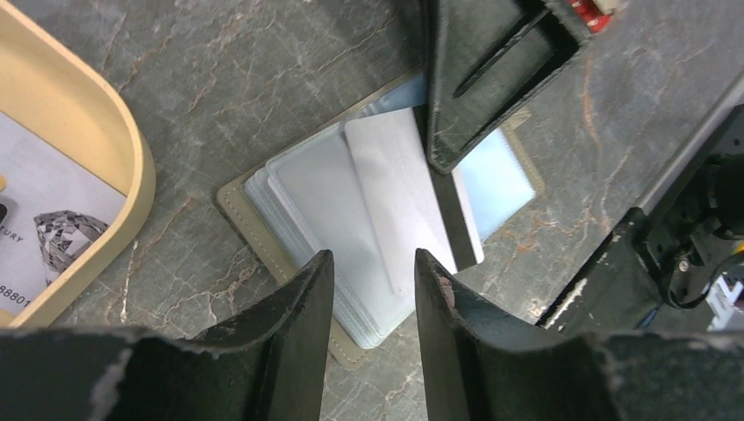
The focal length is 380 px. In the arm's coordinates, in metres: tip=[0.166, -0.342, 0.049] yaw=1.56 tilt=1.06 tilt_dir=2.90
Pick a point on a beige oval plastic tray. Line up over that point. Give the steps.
Beige oval plastic tray: pixel (58, 98)
Where the gripper would land: (354, 259)
Gap right in the picture: about -0.117 m
Gap up in the picture: about 0.063 m
Picture right, in the arm's axes = (cos(yaw), sin(yaw)) = (cos(1.56), sin(1.56)) = (0.011, 1.000)
Picture up, in the arm's axes = (-sin(yaw), cos(yaw)) = (-1.000, 0.011)
Move = gap right * picture right + gap up * picture up = -0.117 * (0.011, 1.000) + 0.063 * (-1.000, 0.011) = (-0.064, -0.116) m
Target = tip + move = (0.166, -0.342) + (-0.064, -0.116) = (0.102, -0.458) m
Length of the move = sqrt((-0.064)^2 + (-0.116)^2) = 0.132 m
Lined up already (within 0.02 m)? 0.132 >= 0.02, so no
